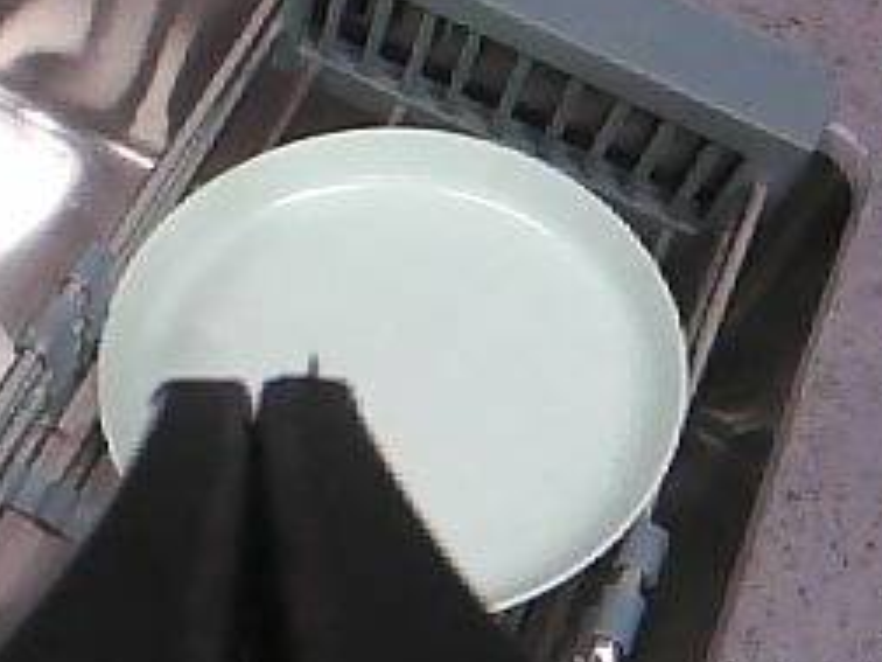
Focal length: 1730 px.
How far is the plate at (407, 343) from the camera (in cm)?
54.4
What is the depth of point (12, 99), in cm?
76.7
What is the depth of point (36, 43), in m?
0.736
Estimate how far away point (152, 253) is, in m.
0.565
